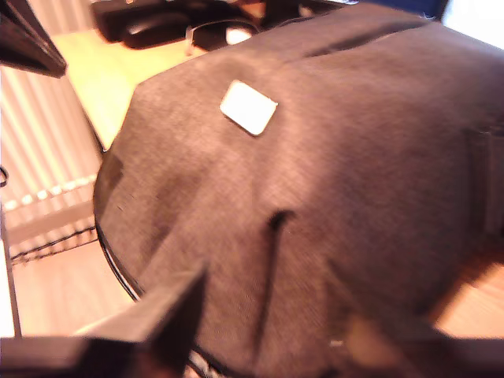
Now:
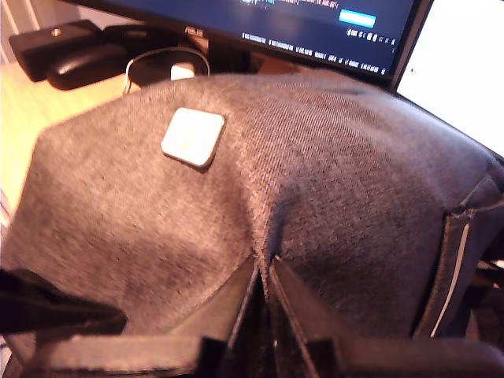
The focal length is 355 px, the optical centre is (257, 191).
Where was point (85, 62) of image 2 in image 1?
[154, 25]
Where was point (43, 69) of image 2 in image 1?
[118, 30]
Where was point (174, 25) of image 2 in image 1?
out of view
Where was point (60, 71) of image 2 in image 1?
[132, 32]
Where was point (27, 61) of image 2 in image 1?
[105, 23]
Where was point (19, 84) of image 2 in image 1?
[97, 44]
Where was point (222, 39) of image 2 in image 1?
out of view
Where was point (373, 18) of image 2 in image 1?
out of view
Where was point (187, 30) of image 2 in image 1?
out of view
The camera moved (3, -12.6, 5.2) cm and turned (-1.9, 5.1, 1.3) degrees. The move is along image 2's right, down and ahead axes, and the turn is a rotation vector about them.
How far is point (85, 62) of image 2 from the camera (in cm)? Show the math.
Same point in image 1: (154, 25)
Lens distortion: small
Without the rotation = (154, 25) rotated by (1.9, -5.1, -1.3) degrees = (113, 8)
Disparity in y = 8 - 62 = -54 px
Pixels from centre = 8 - 191 = -183 px
Depth = (focal length · move down - pixels from centre · move ahead) / disparity = (355 · (-12.6) - (-183) · 5.2) / (-54) = (-4473 - (-951.6)) / (-54) = -3521.4 / (-54) = 65.2 cm
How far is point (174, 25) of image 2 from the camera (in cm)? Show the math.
Same point in image 1: out of view, so can't triangulate
Estimated depth ≈ 56.9 cm
